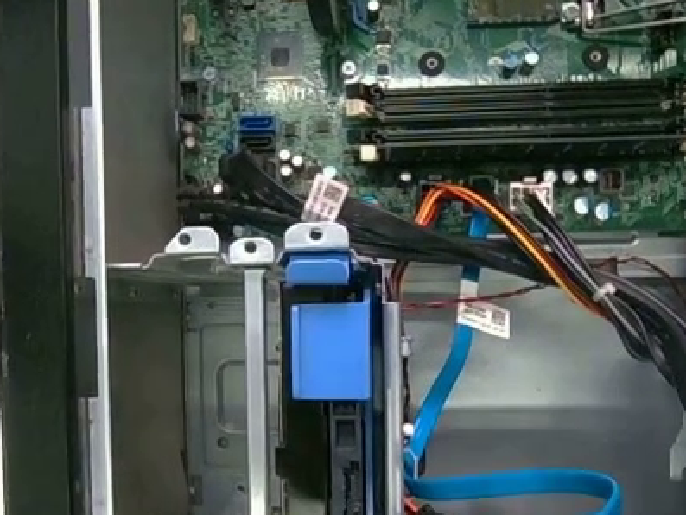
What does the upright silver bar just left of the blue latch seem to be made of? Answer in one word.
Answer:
Metal
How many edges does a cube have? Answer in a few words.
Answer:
Twelve edges
Based on this photo, what's the distance between the spot at x=50, y=491 and the motherboard at pixel x=533, y=57, in inches? No need to be exact. Say it as you would aloud.
Answer:
eleven inches
What's the camera depth reading for the motherboard at pixel x=533, y=57, in inches? No need to be exact. Say it as you would aloud.
Answer:
thirteen inches
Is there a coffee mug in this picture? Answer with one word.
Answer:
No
The spot at x=50, y=491 or the spot at x=277, y=170, which one's closer?
Answer:
the spot at x=50, y=491
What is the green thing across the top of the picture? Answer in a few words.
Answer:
A computer circuit board
